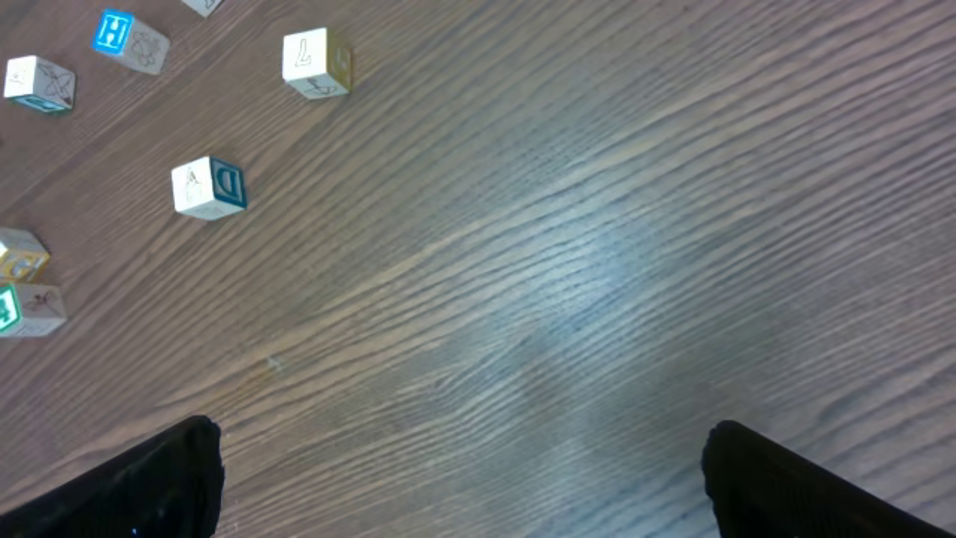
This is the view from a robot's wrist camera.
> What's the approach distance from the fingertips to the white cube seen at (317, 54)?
0.245 meters.
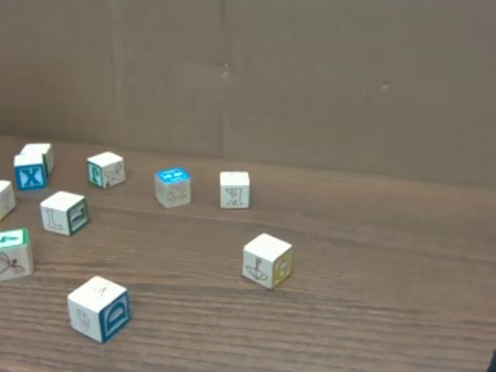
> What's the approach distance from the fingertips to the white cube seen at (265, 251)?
0.274 meters.
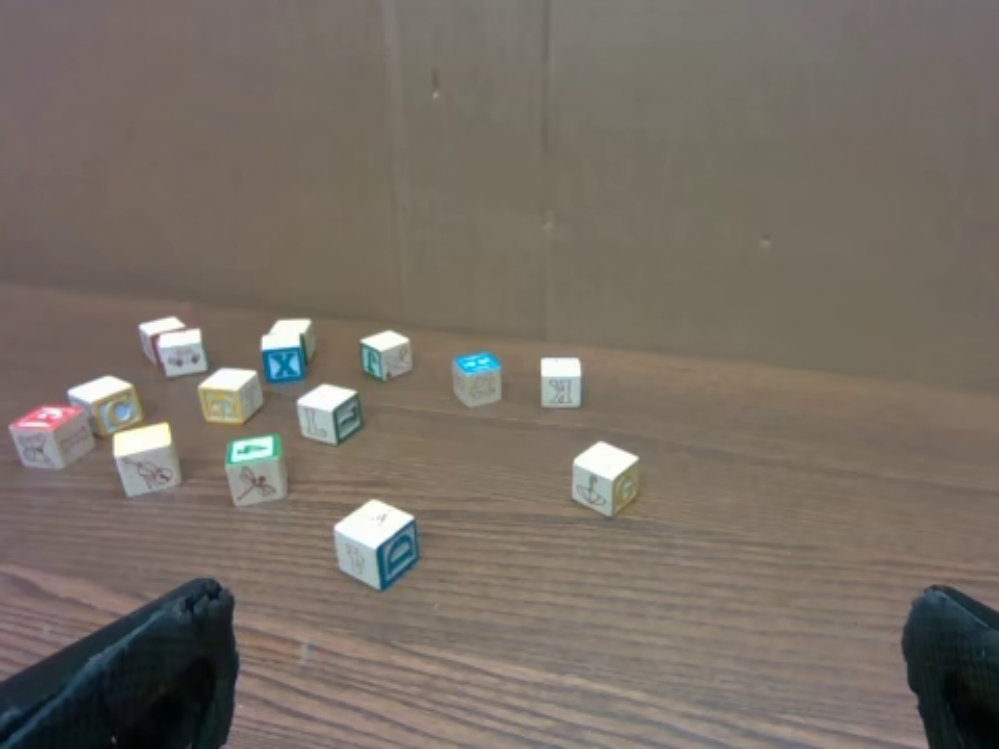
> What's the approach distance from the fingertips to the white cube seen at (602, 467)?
0.274 meters.
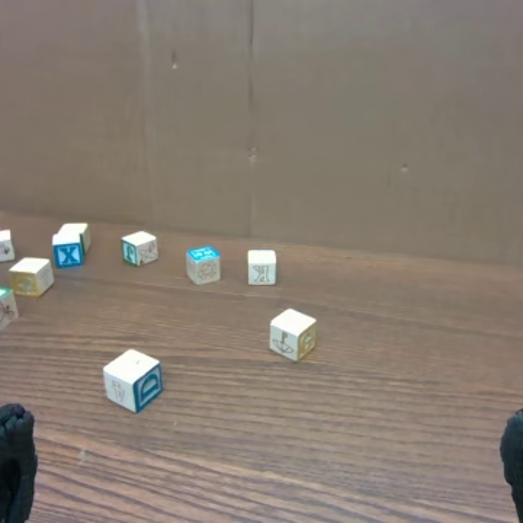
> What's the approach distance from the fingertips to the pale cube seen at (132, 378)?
0.200 meters.
